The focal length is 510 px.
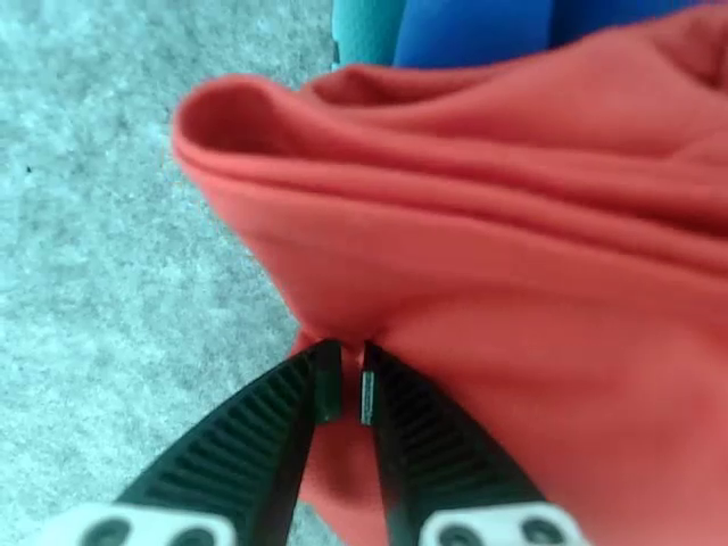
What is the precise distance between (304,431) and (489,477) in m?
0.04

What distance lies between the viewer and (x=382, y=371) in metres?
0.12

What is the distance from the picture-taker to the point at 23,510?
0.20 metres

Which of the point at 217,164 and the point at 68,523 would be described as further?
the point at 217,164

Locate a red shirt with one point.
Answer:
(478, 238)

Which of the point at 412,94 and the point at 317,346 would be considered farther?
the point at 317,346

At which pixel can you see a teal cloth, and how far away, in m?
(366, 30), 0.109 m

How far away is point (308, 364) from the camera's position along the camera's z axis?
4.70 inches

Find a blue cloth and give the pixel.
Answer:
(478,30)

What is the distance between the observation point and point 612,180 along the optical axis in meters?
0.10

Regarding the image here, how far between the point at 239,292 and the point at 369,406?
0.05 m

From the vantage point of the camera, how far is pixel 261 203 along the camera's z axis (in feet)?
0.35

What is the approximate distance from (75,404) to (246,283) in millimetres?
80

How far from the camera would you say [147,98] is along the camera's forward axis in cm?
12.5

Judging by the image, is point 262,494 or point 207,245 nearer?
point 262,494

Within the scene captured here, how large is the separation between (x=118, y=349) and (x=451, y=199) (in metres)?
0.12

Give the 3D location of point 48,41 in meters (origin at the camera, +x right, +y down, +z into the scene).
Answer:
(-0.077, -0.055, 0.120)

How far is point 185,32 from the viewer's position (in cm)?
11.8

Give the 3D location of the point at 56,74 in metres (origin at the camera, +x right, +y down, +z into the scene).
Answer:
(-0.077, -0.048, 0.124)

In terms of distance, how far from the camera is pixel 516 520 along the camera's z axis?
75 millimetres
